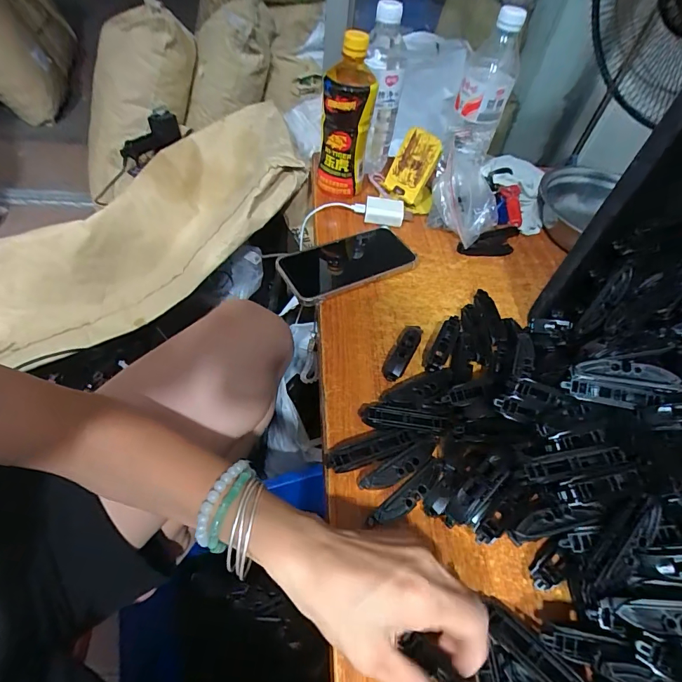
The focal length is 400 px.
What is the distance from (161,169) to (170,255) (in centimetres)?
16.2

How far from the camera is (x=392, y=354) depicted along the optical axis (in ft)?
1.36

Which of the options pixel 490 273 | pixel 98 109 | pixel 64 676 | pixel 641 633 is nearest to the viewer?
pixel 641 633

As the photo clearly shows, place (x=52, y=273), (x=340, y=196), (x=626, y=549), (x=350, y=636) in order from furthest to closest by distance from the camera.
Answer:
(x=52, y=273), (x=340, y=196), (x=626, y=549), (x=350, y=636)

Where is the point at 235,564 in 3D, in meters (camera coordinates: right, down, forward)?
(-0.069, 0.147, 0.260)

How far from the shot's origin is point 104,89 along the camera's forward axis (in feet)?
3.94

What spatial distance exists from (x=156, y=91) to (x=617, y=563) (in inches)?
56.14

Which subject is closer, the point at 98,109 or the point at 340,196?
the point at 340,196

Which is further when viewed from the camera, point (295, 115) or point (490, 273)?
point (295, 115)

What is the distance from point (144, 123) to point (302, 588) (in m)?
1.36

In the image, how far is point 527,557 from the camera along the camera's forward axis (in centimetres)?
31.4

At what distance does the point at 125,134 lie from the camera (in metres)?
1.22

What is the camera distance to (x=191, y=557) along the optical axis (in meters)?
0.76

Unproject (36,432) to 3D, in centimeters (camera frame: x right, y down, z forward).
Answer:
(-19.9, 6.0, 25.9)

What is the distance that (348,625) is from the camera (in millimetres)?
214

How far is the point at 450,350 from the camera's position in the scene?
0.42m

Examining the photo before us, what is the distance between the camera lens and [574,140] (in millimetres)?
1373

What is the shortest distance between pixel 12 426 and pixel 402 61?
23.16 inches

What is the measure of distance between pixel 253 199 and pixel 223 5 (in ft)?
4.75

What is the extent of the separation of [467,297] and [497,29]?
1.113ft

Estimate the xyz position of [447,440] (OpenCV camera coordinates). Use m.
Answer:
(0.097, 0.090, 0.361)

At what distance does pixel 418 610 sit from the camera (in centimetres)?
20.8

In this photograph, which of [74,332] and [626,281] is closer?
[626,281]
